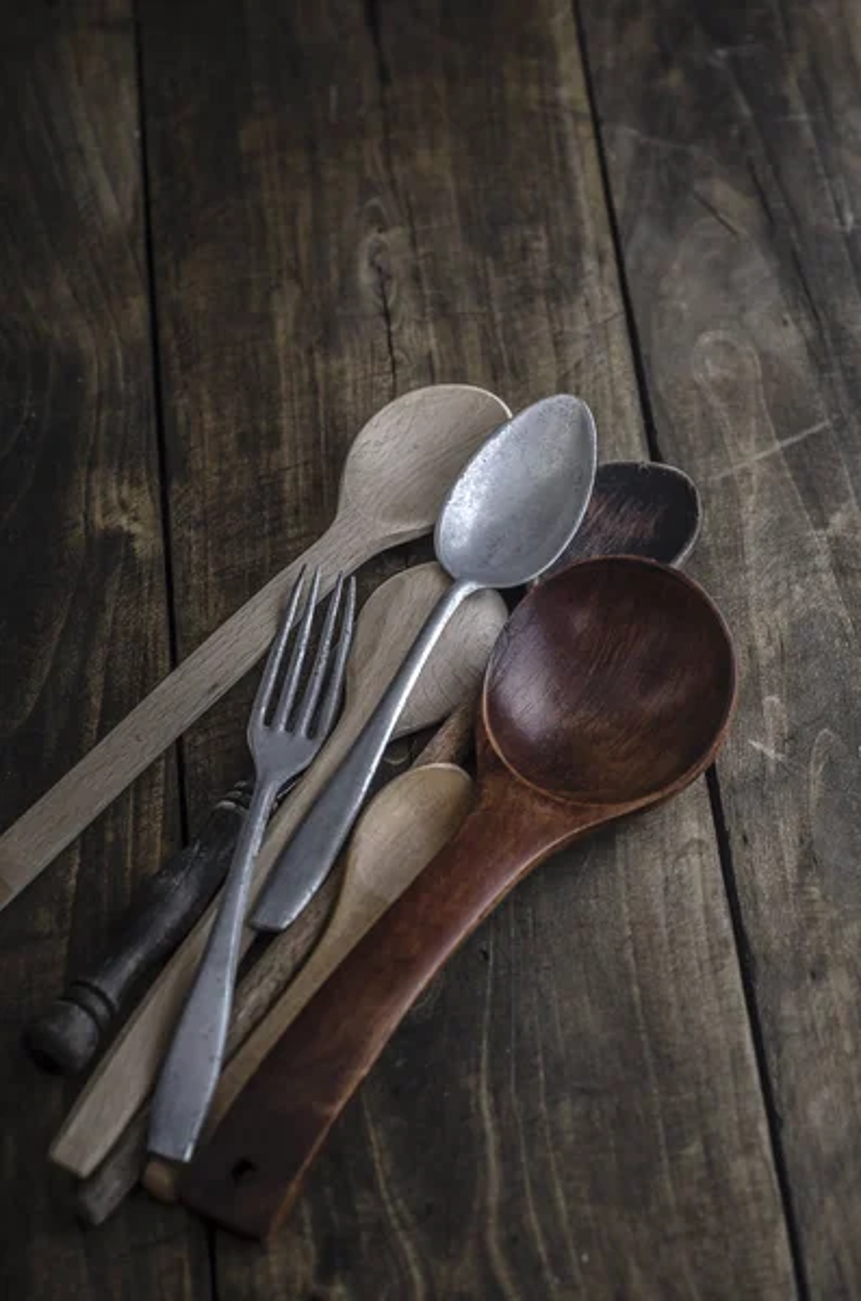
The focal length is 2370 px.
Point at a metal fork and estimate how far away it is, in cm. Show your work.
Position in the image: (224, 935)
Endpoints: (168, 1156), (341, 580)
Apparent size = sqrt((341 - 168)^2 + (1156 - 580)^2) = 601 px
Actual size: about 16.1 cm
Depth = focal length * actual size / apparent size = 2370 * 16.1 / 601 = 63.5 cm
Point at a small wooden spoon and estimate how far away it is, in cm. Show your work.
Position in the image: (606, 527)
Endpoints: (92, 1217), (671, 469)
Apparent size = sqrt((671 - 92)^2 + (1217 - 469)^2) = 946 px
Actual size: about 29.2 cm
Depth = focal length * actual size / apparent size = 2370 * 29.2 / 946 = 73.2 cm
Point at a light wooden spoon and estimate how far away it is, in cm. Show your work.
Position in the image: (363, 694)
Endpoints: (59, 1163), (480, 595)
Apparent size = sqrt((480 - 59)^2 + (1163 - 595)^2) = 707 px
Actual size: about 20.8 cm
Depth = focal length * actual size / apparent size = 2370 * 20.8 / 707 = 69.7 cm
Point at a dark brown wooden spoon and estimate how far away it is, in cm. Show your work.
Position in the image: (545, 786)
Endpoints: (207, 1215), (688, 584)
Apparent size = sqrt((688 - 207)^2 + (1215 - 584)^2) = 793 px
Actual size: about 22.5 cm
Depth = focal length * actual size / apparent size = 2370 * 22.5 / 793 = 67.2 cm
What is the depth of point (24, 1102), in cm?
64.0
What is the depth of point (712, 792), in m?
0.694
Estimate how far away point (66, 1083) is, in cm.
64.2
